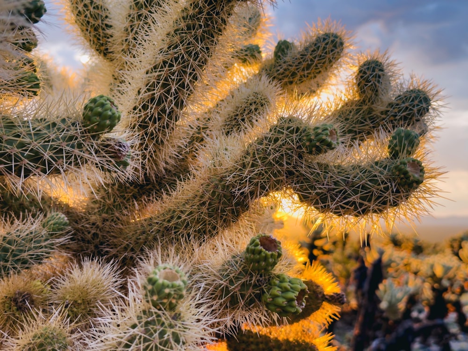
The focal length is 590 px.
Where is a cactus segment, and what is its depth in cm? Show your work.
Location: (242, 180)
Edges: (146, 234), (329, 126)
Span in pixels = sqrt((329 - 146)^2 + (234 - 126)^2) = 212 px
True span: about 15.0 cm
Depth = focal length * true span / span in pixels = 590 * 15.0 / 212 = 41.7 cm
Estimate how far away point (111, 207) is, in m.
0.48
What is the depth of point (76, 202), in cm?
49.6
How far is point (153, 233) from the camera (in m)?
0.45
